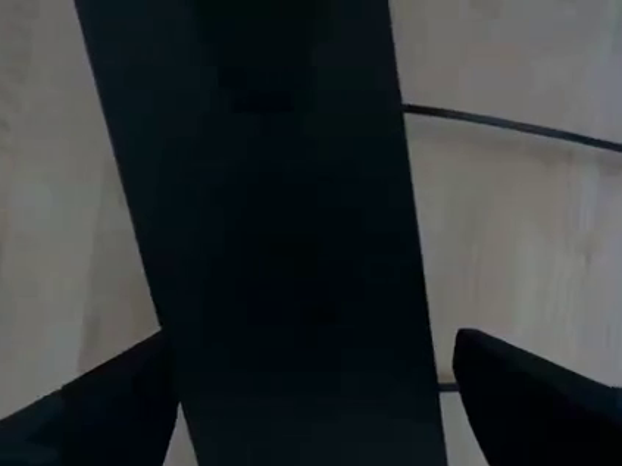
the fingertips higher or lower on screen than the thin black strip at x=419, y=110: lower
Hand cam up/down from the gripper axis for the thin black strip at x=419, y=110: up
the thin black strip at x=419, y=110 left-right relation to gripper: right
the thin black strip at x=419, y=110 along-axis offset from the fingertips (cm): 17.7
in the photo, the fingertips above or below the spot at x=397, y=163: below
